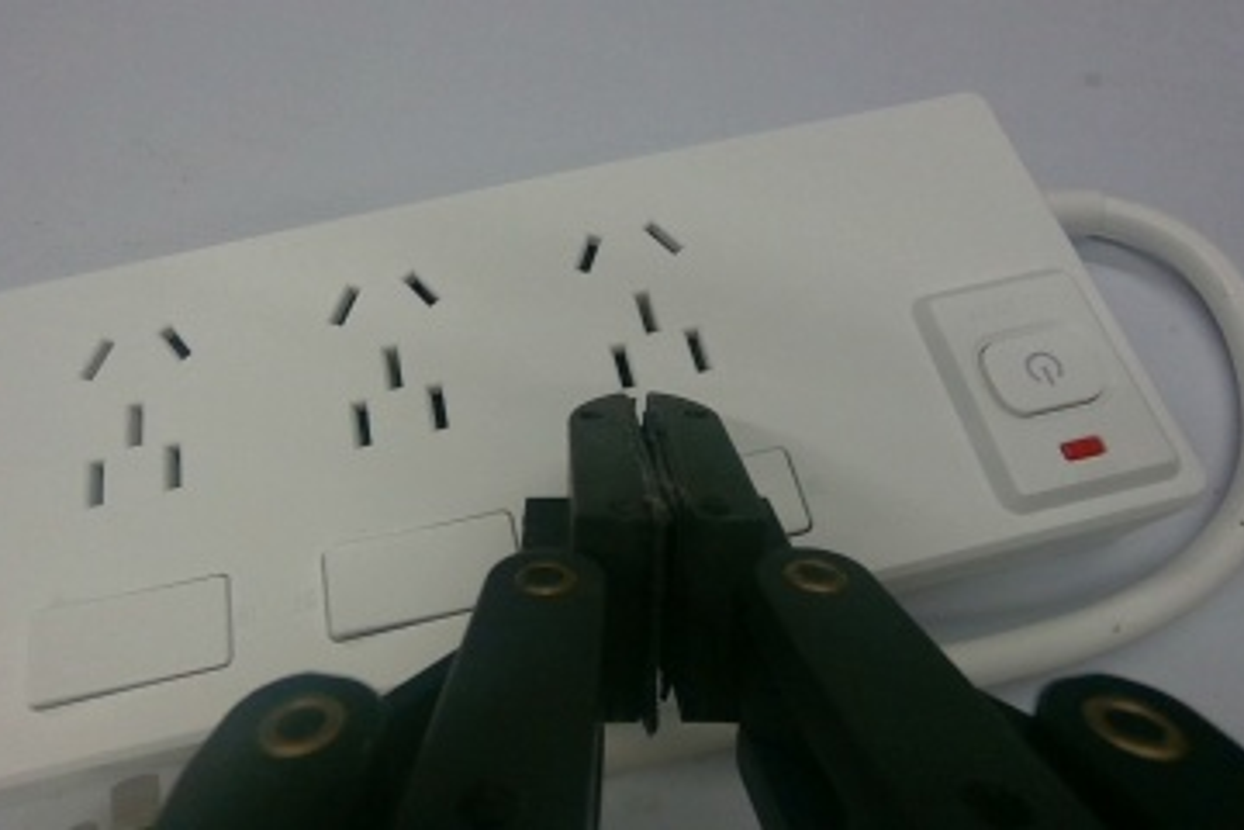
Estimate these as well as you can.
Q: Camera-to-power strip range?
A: Depth: 123 millimetres.
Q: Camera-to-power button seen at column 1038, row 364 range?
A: Depth: 119 millimetres.
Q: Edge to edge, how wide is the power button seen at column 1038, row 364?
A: Something like 18 millimetres.
